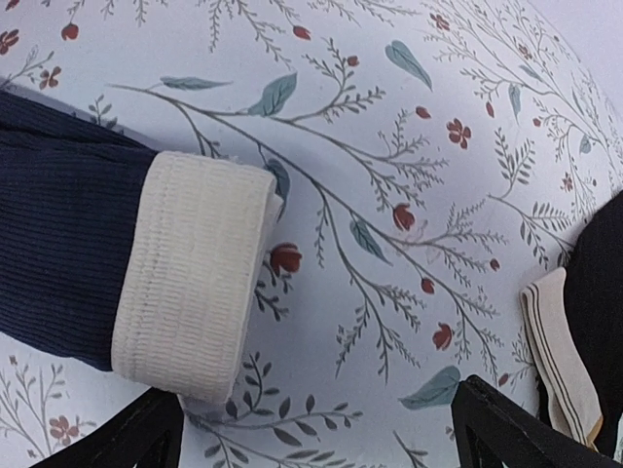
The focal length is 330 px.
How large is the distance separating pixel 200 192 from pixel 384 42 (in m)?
0.126

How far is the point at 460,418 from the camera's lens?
0.091 metres

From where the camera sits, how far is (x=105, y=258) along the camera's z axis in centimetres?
9.1

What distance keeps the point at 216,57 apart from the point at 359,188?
0.271ft

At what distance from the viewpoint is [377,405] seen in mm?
120

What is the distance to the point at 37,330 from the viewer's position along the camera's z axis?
82 mm

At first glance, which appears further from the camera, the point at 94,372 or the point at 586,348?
the point at 586,348

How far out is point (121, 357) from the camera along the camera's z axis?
78 mm

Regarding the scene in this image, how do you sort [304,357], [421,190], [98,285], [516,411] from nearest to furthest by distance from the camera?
[516,411] < [98,285] < [304,357] < [421,190]

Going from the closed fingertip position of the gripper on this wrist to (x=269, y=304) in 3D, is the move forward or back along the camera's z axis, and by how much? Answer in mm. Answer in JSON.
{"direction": "forward", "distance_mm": 21}

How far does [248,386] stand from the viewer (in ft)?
0.354

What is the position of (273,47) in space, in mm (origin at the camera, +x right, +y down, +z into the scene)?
(-18, -82, 131)

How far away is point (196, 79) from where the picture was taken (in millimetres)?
119

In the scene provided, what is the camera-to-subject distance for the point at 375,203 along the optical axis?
13.3 centimetres

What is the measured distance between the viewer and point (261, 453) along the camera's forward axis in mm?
104

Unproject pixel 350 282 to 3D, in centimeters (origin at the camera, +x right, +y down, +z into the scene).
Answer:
(1.4, 1.9, 12.5)

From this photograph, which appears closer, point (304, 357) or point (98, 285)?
point (98, 285)

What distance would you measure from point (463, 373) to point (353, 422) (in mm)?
58

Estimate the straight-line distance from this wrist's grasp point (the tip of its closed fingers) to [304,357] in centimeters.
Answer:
2.3

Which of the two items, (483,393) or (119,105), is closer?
(483,393)

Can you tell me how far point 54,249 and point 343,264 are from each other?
0.343 feet

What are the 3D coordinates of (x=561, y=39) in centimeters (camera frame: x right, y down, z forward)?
(25.0, -19.3, 23.0)

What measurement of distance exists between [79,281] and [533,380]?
0.728 ft

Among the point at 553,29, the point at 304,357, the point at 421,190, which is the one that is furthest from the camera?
the point at 553,29

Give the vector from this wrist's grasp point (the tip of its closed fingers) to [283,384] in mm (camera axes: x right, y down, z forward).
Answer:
(-12, 3, 18)

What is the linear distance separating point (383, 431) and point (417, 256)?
76mm

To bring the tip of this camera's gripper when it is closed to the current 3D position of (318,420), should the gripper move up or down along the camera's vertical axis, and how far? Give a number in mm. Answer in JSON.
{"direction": "down", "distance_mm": 20}
